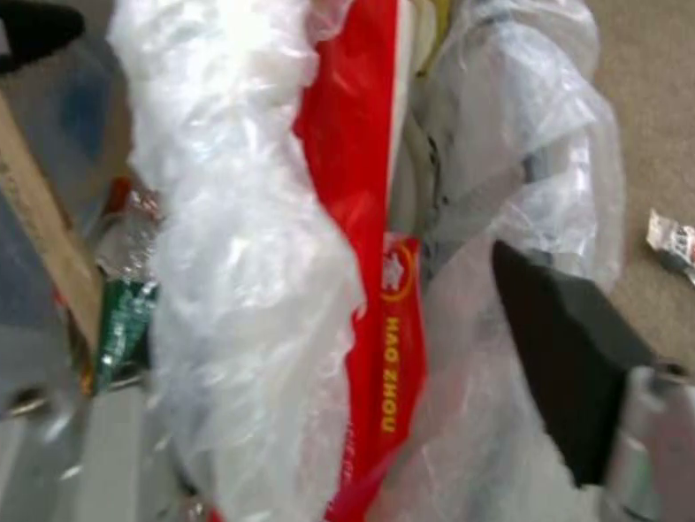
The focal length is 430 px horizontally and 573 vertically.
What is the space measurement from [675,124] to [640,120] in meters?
0.047

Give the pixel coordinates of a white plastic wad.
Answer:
(233, 247)

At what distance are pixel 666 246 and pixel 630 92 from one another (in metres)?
0.275

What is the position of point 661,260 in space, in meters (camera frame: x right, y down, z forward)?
(0.388, 0.000, 0.527)

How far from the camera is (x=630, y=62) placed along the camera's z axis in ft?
2.457

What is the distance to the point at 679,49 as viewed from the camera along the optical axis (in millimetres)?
755

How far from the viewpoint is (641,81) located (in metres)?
0.718

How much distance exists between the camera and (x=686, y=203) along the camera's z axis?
569mm

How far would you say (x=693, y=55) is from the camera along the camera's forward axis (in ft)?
2.431

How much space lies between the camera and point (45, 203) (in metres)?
0.123

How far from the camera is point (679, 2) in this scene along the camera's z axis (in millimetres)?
836

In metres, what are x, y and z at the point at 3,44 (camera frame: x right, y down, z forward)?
(-0.124, -0.058, 0.152)

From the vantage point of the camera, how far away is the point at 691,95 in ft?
2.249

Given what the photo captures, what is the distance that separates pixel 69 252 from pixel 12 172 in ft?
0.070
